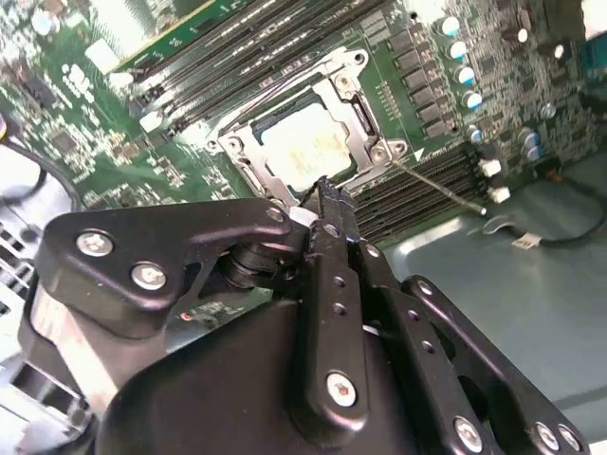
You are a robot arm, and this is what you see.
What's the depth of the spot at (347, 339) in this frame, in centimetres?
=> ~7.4 centimetres
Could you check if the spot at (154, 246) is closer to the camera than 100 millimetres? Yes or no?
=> Yes
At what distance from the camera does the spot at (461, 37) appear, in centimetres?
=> ~18.9 centimetres
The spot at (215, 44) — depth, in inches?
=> ~7.4 inches
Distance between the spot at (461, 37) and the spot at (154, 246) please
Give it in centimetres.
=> ~18.7 centimetres
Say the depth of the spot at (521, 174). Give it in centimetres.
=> ~23.1 centimetres
